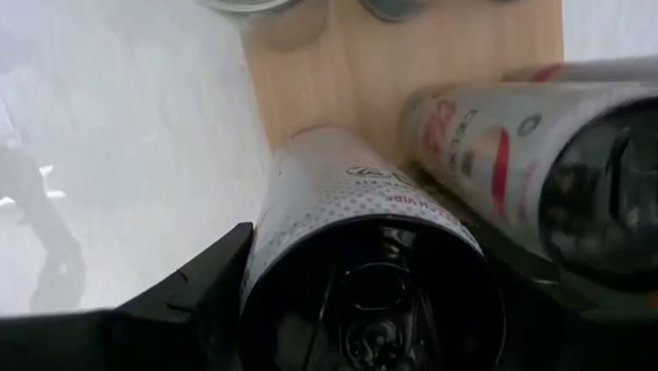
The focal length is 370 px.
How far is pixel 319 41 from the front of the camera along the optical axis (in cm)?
22.5

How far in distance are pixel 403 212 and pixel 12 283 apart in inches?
14.65

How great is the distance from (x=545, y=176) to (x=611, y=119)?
2.3cm

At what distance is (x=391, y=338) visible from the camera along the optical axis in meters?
0.081

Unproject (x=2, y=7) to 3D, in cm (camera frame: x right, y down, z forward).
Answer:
(-22.7, -12.4, 25.0)

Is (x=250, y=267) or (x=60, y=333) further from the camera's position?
(x=250, y=267)

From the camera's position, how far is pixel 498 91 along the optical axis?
0.527ft

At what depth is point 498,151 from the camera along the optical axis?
0.132 metres

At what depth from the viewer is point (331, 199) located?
0.086 metres

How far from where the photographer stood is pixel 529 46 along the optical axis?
23.0 cm

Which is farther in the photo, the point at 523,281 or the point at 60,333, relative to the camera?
the point at 523,281

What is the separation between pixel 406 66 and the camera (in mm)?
231

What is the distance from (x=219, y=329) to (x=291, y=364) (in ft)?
0.058

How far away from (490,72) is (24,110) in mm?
331

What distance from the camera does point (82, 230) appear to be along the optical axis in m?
0.295

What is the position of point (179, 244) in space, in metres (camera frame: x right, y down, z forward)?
(-0.124, 0.048, 0.302)

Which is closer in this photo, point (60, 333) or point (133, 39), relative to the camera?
point (60, 333)

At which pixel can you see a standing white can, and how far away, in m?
(552, 163), 0.108 m
